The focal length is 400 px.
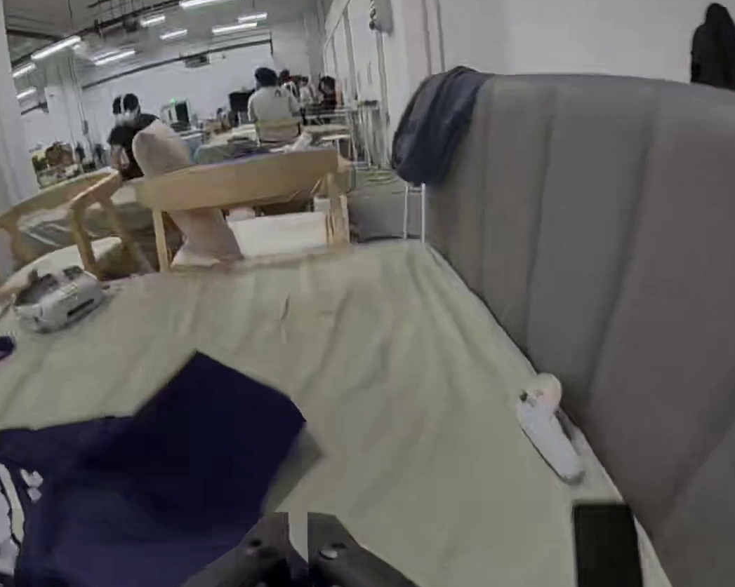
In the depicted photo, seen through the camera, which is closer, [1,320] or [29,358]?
[29,358]

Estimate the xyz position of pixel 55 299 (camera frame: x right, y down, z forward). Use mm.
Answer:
(-649, -8, 666)

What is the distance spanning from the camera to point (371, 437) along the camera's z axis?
42.4cm

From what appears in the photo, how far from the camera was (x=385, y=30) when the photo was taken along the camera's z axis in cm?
301.7

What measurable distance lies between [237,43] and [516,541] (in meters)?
7.227

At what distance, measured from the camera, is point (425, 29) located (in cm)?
294.5

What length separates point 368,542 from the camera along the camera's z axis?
308mm

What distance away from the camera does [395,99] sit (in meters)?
3.272

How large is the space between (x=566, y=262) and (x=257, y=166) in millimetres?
686

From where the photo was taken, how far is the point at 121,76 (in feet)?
17.321

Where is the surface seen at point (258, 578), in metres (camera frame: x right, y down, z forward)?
(-0.021, 0.060, 0.067)

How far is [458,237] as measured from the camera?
0.643 metres

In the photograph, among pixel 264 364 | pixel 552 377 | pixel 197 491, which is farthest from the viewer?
pixel 264 364

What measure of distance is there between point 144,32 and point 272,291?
23.248 feet

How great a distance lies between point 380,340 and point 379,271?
0.261m

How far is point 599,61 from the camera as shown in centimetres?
160.4

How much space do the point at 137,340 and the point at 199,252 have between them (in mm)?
397

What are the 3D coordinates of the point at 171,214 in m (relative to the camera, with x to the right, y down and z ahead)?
(-0.466, -0.204, 0.881)

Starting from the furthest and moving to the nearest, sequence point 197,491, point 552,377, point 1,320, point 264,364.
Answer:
point 1,320 → point 264,364 → point 552,377 → point 197,491

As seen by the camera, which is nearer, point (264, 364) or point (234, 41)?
point (264, 364)

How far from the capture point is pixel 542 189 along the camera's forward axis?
40.6 cm

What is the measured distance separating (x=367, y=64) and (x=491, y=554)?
4.164 metres
